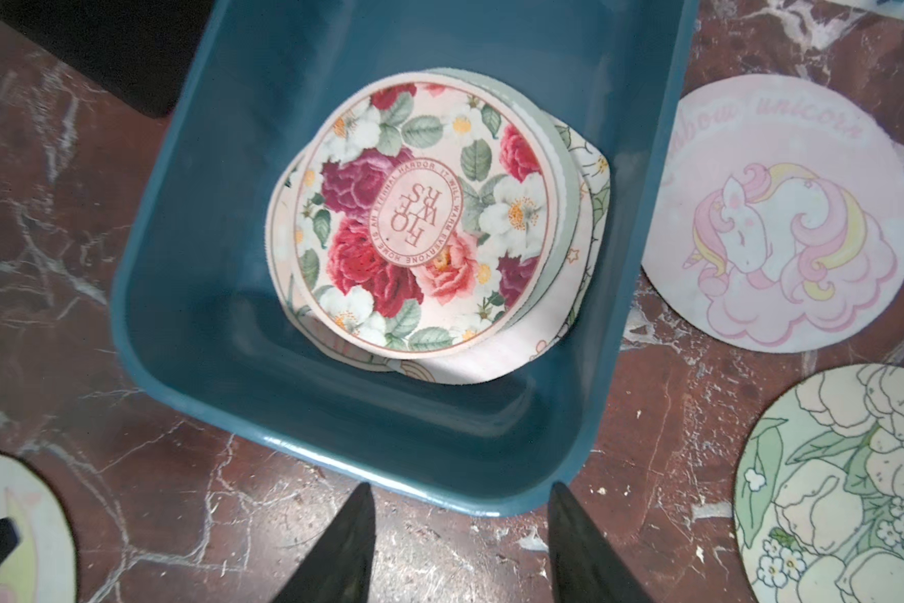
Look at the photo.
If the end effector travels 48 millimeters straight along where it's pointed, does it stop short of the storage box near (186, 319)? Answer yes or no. Yes
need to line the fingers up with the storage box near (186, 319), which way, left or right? Left
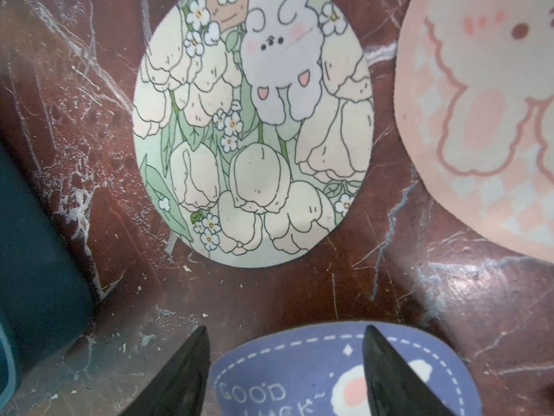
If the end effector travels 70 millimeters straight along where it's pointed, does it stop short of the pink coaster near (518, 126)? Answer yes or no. No
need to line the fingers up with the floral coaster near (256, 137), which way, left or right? Left
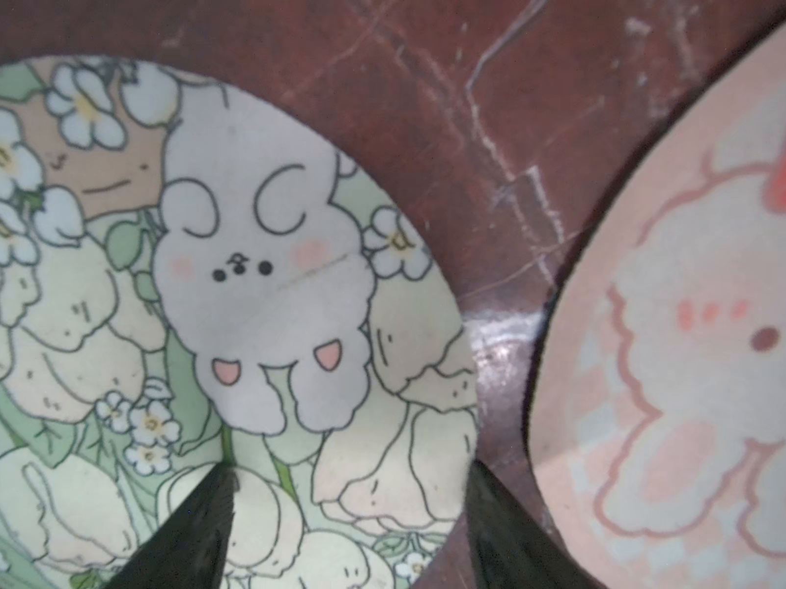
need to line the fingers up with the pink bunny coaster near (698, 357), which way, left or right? Right
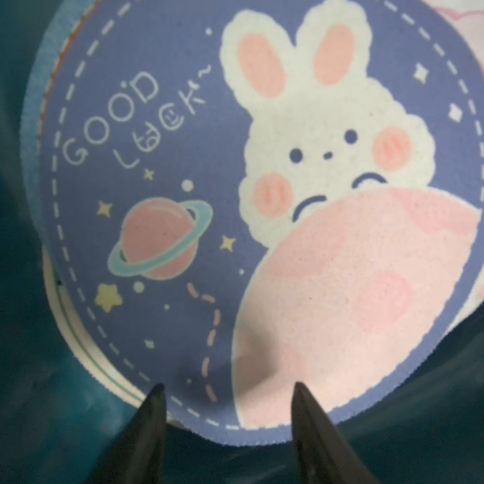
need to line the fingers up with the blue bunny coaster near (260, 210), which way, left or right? Right
